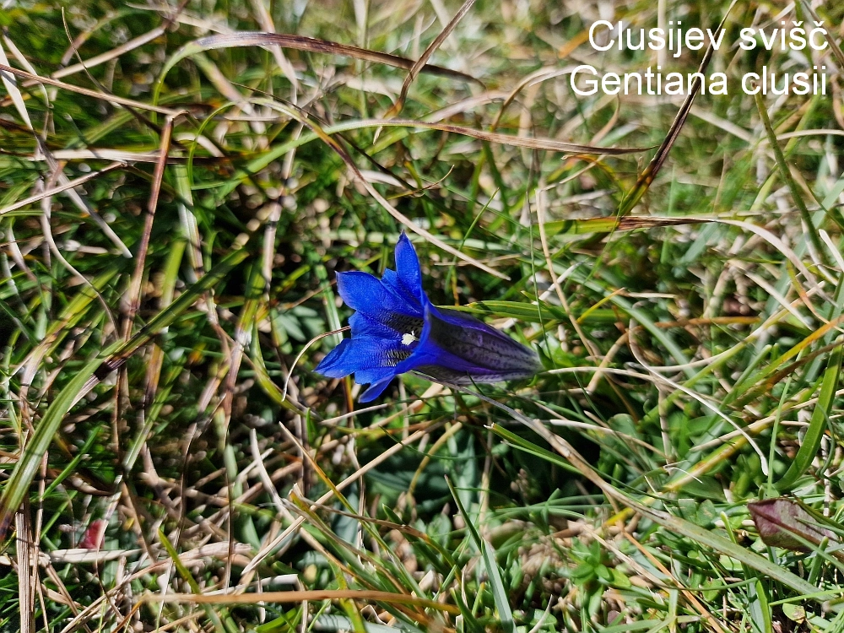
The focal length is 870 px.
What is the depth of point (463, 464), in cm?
24.1
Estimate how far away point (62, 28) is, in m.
0.269
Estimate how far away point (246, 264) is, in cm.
26.3
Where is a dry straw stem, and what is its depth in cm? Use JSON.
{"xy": [300, 597], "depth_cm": 19.1}
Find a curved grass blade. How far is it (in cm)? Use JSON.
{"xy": [299, 46], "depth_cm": 22.3}
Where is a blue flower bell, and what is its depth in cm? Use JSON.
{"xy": [417, 335], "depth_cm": 22.3}
